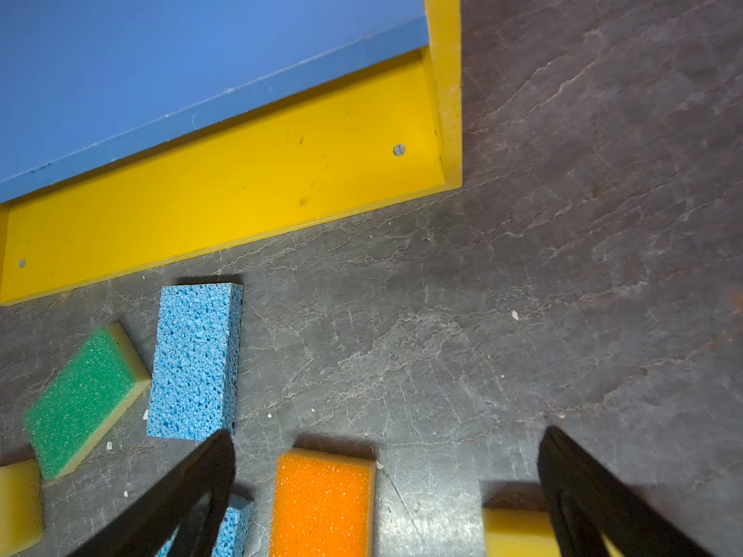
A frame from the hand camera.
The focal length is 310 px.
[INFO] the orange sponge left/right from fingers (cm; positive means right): -4
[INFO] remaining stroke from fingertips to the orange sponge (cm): 6
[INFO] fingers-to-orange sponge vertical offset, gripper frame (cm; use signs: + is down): +14
